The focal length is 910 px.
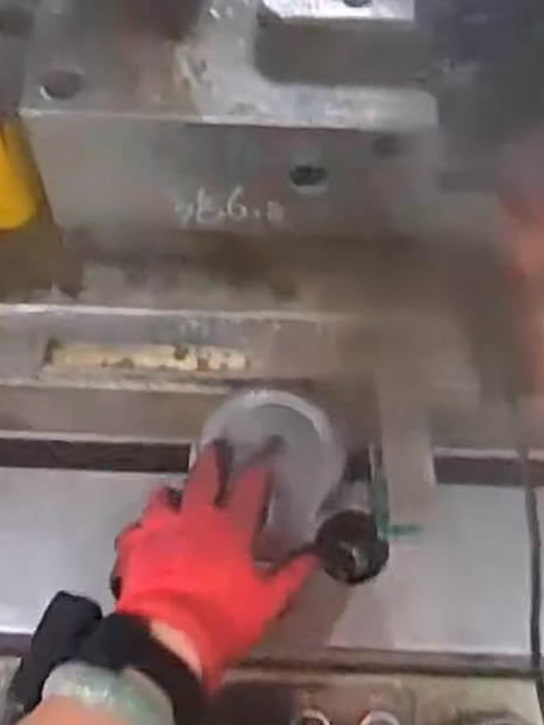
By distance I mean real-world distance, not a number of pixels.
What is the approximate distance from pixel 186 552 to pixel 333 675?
0.20 meters

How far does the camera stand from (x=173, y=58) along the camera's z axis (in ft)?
1.58

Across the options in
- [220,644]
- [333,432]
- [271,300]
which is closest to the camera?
[220,644]

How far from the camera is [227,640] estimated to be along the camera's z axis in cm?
48.7

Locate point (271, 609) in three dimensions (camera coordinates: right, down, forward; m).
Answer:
(-0.001, 0.139, 0.514)

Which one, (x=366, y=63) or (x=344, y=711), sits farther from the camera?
(x=344, y=711)

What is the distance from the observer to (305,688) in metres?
0.65

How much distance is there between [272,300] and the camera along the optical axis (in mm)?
584

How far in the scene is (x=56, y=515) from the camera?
2.147 ft

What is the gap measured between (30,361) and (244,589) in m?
0.25

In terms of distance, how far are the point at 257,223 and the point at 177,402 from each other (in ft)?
0.65

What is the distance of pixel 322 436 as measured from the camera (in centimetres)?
63.8

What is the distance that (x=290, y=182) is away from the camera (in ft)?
1.71

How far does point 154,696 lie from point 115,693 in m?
0.02

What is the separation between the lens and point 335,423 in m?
0.65

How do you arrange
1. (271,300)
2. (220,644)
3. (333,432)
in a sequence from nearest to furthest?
(220,644)
(271,300)
(333,432)

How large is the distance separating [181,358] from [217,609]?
8.63 inches

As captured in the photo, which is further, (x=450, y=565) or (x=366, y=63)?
(x=450, y=565)

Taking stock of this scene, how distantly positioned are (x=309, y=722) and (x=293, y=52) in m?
0.44

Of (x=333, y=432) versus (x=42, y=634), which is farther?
(x=333, y=432)

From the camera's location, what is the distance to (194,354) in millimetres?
669

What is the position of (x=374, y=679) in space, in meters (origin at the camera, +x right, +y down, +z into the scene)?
(0.073, 0.226, 0.656)

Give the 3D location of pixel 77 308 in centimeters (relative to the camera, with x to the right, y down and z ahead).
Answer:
(-12.5, -3.5, 58.3)
